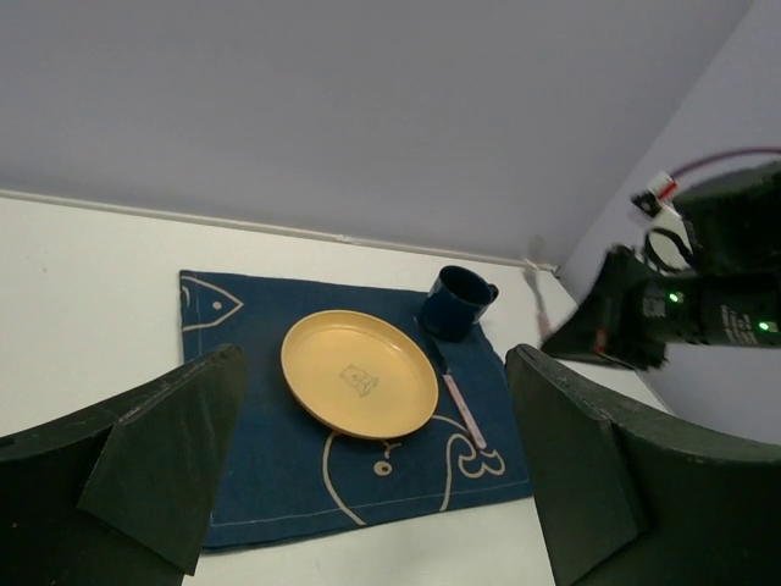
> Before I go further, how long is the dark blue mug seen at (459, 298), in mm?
It comes to about 116 mm.
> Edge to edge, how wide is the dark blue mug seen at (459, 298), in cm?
8.1 cm wide.
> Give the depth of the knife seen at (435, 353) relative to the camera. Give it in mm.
I'd estimate 689 mm.
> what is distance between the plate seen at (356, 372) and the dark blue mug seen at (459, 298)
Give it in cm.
~18.8 cm
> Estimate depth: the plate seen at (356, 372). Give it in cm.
Close to 59.7 cm.
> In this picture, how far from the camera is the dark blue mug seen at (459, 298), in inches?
The dark blue mug seen at (459, 298) sits about 26.9 in away.
